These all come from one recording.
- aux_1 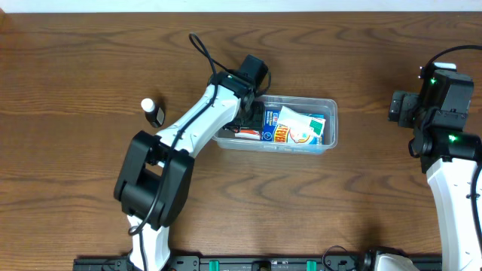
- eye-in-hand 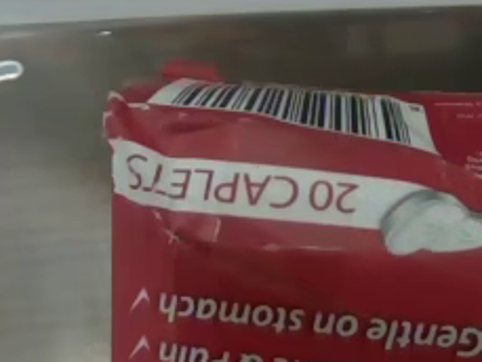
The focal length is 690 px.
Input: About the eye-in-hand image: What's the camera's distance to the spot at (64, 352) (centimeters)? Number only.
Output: 14.1
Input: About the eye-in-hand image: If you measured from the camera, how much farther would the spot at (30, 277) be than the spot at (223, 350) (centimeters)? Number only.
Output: 7.2
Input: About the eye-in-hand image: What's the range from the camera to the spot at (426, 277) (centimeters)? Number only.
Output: 6.0
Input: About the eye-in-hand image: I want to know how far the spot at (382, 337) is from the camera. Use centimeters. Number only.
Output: 6.1
